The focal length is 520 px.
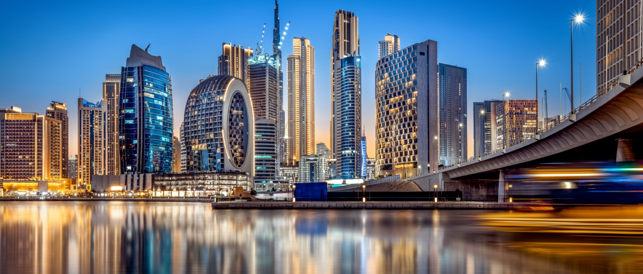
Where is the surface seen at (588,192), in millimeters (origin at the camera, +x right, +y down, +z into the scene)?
(22707, 4706, 44344)

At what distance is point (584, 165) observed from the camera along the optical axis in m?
45.7

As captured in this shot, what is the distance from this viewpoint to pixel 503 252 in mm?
26672

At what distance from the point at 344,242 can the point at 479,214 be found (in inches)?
1496

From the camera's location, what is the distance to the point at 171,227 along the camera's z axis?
50250 millimetres

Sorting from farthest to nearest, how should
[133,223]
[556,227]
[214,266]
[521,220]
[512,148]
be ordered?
[512,148] > [133,223] > [521,220] > [556,227] > [214,266]

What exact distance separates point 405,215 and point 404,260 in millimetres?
42404

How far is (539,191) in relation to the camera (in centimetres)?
5291

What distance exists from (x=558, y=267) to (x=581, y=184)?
2642cm

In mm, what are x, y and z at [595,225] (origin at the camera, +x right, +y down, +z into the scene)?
(20927, 6784, 39844)

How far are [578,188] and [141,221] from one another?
150ft

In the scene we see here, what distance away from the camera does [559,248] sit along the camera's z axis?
1102 inches

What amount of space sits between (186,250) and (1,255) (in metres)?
9.88

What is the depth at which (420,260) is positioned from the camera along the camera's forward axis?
995 inches

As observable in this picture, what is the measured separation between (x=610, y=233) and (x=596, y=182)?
31.6 feet

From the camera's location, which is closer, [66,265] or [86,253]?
[66,265]

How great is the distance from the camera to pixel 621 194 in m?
41.2

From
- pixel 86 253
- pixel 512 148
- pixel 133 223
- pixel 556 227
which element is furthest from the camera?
pixel 512 148

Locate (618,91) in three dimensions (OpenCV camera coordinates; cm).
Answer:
(2136, -330, 3744)

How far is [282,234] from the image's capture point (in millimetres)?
39281

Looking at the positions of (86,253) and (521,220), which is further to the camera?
(521,220)

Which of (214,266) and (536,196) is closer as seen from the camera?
(214,266)

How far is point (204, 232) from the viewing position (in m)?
42.6
